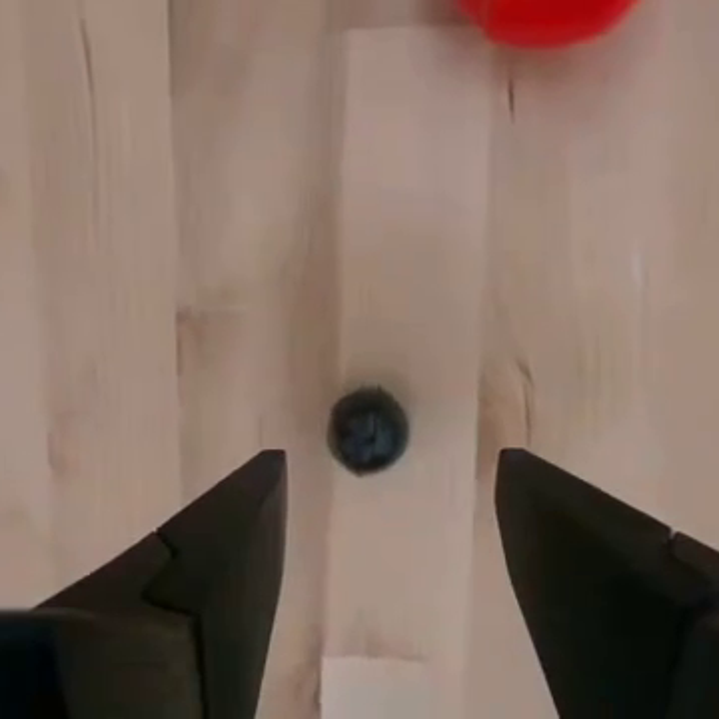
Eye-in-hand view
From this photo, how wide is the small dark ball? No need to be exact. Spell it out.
Two centimetres.

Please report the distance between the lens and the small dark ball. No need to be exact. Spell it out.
Eighteen centimetres.

